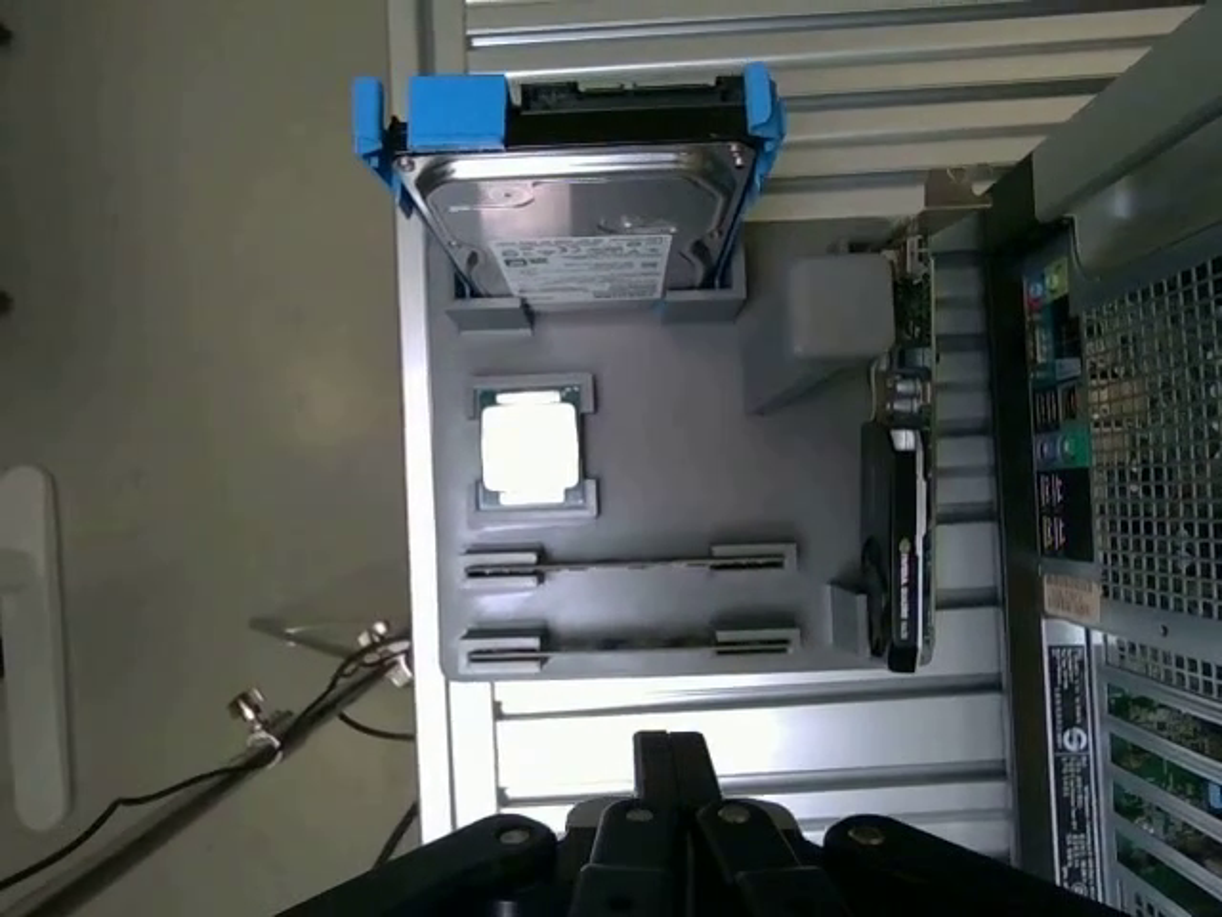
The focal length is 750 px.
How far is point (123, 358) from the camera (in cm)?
125.0
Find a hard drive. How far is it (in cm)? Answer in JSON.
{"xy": [569, 195], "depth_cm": 21.7}
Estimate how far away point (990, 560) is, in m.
0.345
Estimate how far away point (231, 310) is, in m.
1.247
